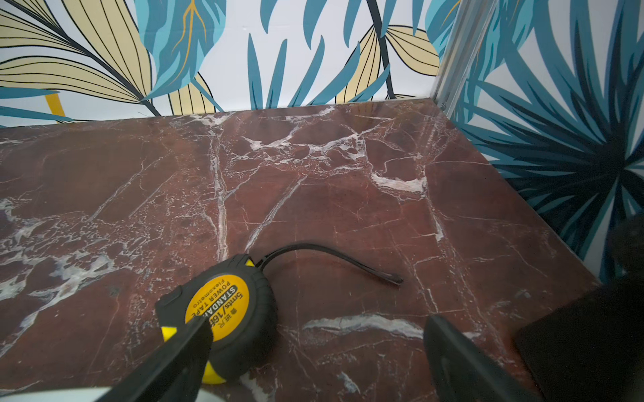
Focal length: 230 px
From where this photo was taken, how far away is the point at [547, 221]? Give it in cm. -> Its depth is about 28.4 centimetres.
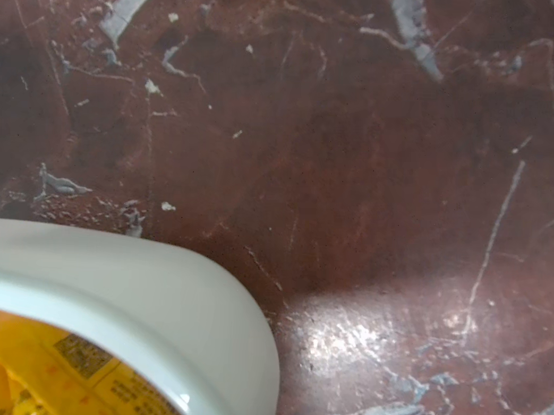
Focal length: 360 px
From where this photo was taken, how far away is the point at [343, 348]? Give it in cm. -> Its depth is about 13.4 centimetres.
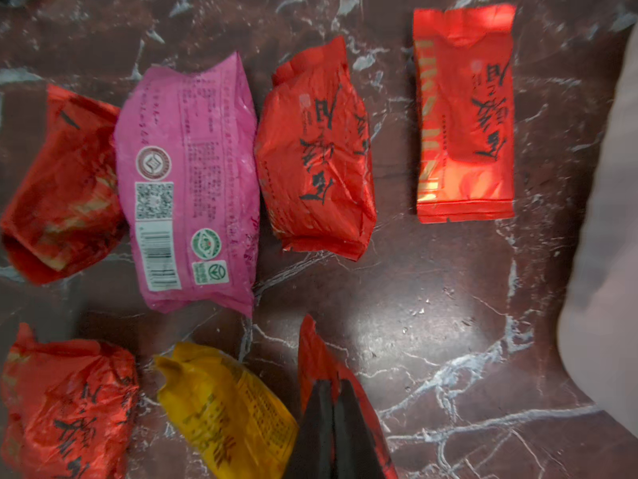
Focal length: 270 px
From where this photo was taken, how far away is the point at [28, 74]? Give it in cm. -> Its depth is about 15.6 centimetres.
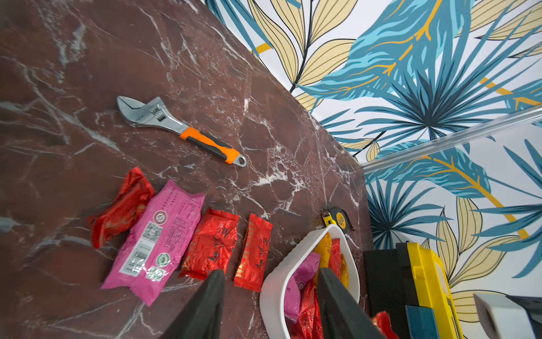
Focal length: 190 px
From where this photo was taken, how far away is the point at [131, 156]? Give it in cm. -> Its depth is about 24.1 centimetres.
